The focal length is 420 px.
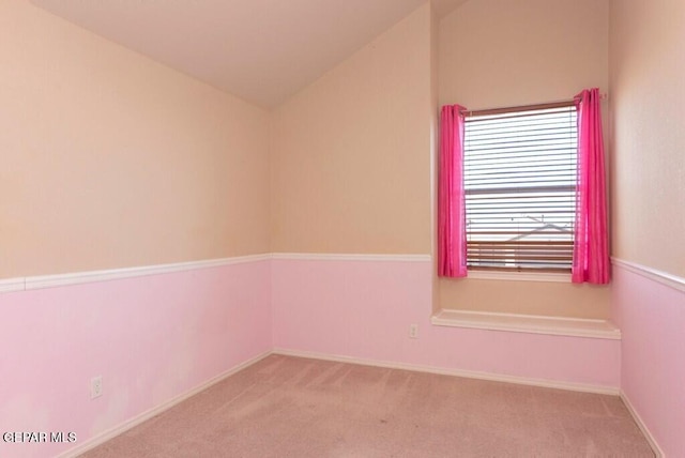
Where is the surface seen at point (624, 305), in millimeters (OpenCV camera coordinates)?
(1967, 534, 2945)

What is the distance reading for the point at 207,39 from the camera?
2787 millimetres

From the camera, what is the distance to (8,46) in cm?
198

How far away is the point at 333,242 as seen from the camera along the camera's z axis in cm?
385

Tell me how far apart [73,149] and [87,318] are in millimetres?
923

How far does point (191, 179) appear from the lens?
3090 mm

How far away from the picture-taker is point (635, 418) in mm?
2615

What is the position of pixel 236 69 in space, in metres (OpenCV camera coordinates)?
(-0.81, -1.22, 3.21)

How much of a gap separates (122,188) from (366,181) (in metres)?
1.94

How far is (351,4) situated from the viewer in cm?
313

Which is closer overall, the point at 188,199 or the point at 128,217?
the point at 128,217

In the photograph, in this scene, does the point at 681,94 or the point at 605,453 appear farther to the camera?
the point at 605,453

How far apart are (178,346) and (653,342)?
9.63 ft

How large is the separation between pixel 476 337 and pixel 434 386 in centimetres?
54

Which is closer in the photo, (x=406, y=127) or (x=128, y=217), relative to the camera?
(x=128, y=217)

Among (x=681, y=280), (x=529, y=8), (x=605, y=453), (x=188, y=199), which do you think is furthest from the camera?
(x=529, y=8)

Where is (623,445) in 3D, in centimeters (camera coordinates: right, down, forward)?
(155, 119, 233)

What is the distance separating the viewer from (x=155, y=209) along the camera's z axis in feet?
9.16

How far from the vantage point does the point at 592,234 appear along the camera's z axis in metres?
3.28

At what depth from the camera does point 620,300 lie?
3068mm

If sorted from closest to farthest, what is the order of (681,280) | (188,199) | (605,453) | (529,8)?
(681,280) < (605,453) < (188,199) < (529,8)

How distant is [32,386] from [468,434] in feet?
7.60

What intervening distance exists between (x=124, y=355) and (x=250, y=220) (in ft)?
5.12
